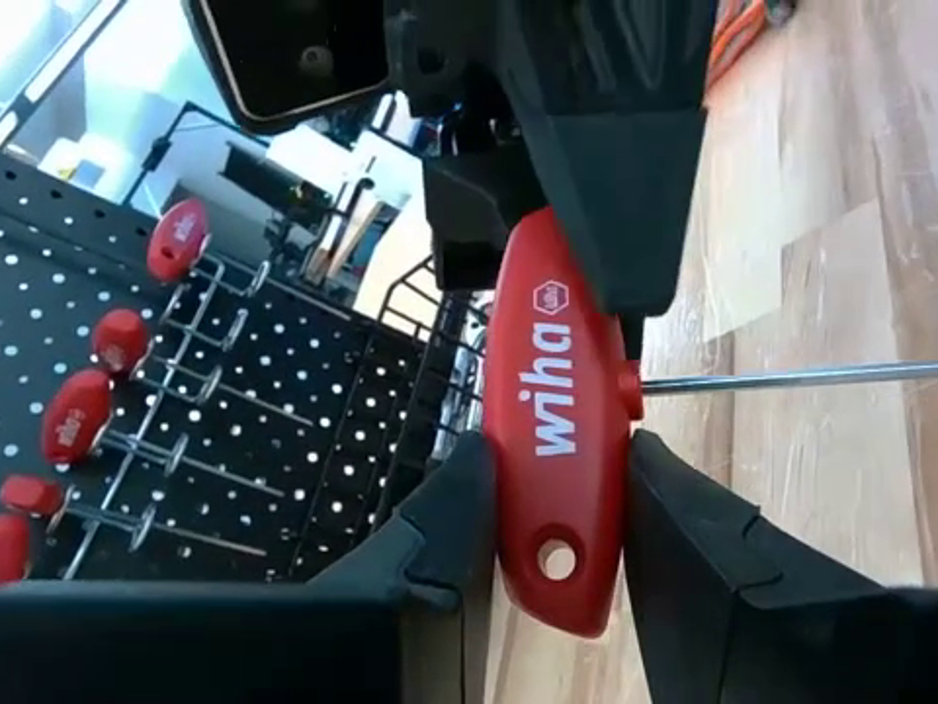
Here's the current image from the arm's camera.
How long is the red handle at (180, 235), as best you can tell? Answer: ~51 millimeters
